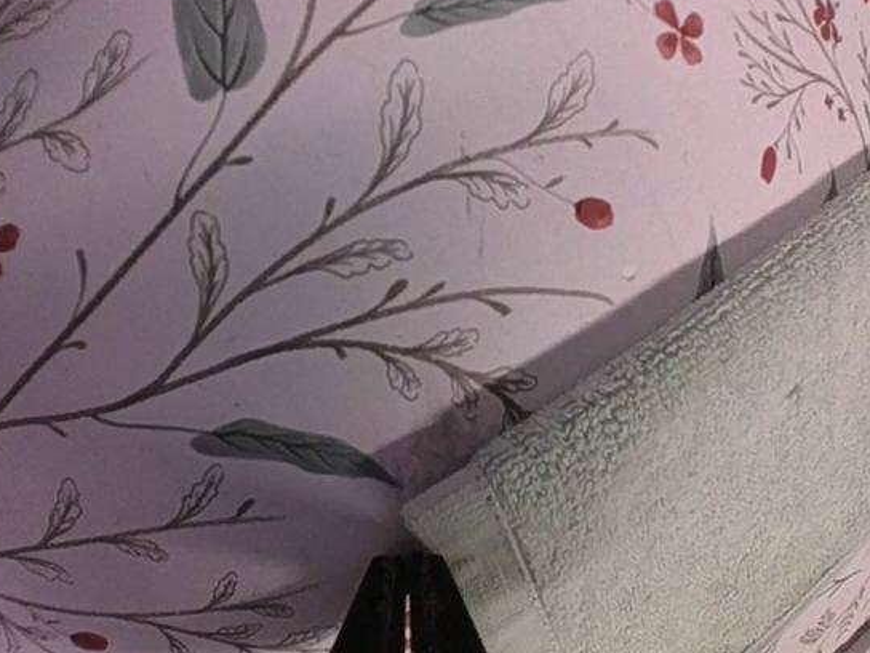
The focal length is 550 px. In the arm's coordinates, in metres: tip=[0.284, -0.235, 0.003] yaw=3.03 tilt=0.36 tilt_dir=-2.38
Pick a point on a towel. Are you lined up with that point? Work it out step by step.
Towel: pixel (640, 530)
Where the gripper would land: (406, 573)
Offset right in the picture ≈ 0.052 m
Offset up in the picture ≈ 0.000 m
Picture right, in the arm's axes = (cos(yaw), sin(yaw)) = (cos(3.03), sin(3.03)) = (-0.994, 0.111)
Picture up, in the arm's axes = (-sin(yaw), cos(yaw)) = (-0.111, -0.994)
Move = offset right × picture right + offset up × picture up = 0.052 × (-0.994, 0.111) + 0.000 × (-0.111, -0.994) = (-0.052, 0.006) m
New position = tip + move = (0.284, -0.235) + (-0.052, 0.006) = (0.232, -0.229) m
Length of the move = √((-0.052)² + 0.006²) = 0.052 m
Lined up (within 0.02 m)? 0.052 ≥ 0.02, so no
